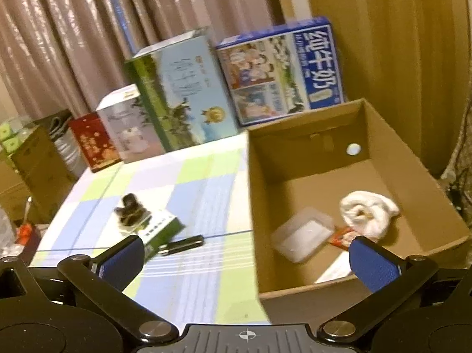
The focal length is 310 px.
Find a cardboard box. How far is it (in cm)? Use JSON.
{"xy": [279, 71], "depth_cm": 72.1}
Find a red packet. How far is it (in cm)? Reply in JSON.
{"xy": [88, 129], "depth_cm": 78.0}
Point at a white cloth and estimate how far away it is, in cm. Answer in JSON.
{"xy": [369, 213], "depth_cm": 41.0}
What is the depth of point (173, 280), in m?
0.466
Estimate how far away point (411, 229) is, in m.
0.409
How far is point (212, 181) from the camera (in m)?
0.659
